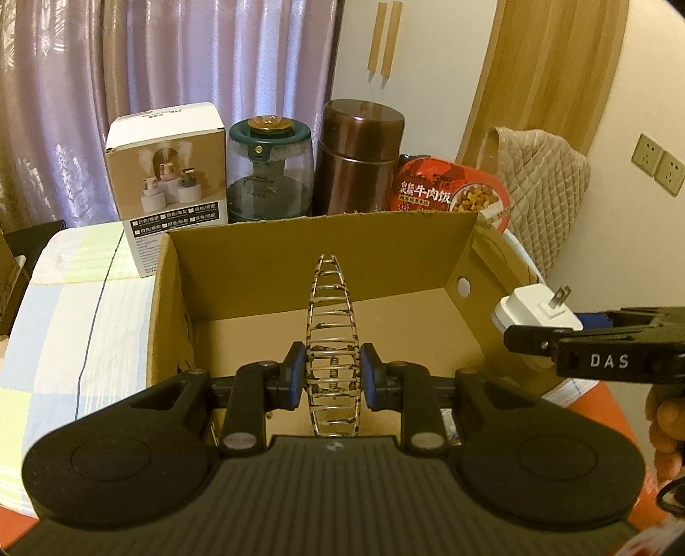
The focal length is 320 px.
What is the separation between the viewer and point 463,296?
382 mm

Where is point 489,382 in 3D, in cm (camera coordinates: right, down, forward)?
(4.8, 3.4, 8.6)

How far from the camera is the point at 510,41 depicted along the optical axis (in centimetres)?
38.7

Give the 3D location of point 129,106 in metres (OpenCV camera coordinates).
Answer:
(-0.755, -0.611, 0.888)

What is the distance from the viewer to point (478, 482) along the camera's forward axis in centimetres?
4.5

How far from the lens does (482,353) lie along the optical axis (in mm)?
349

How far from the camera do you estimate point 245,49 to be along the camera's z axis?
903mm

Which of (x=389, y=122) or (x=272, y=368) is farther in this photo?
(x=389, y=122)

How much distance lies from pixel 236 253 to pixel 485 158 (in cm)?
49.3

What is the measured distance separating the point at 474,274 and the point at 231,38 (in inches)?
43.61

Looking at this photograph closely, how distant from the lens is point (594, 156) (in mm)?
624

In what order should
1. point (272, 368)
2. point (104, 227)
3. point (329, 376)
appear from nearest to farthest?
point (272, 368) → point (329, 376) → point (104, 227)

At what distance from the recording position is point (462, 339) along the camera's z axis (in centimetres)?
36.2

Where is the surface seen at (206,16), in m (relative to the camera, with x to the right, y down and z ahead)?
(-0.443, -0.887, 0.778)

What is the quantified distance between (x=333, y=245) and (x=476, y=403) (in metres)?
0.243

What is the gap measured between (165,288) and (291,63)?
3.810ft

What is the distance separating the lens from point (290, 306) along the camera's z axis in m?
0.353

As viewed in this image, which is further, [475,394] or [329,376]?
[329,376]

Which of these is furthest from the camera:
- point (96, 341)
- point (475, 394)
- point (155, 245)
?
point (155, 245)

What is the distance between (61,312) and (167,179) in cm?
22.7

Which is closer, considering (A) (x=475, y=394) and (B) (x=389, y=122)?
(A) (x=475, y=394)

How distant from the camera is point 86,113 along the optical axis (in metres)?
0.834

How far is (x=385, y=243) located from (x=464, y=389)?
0.249m
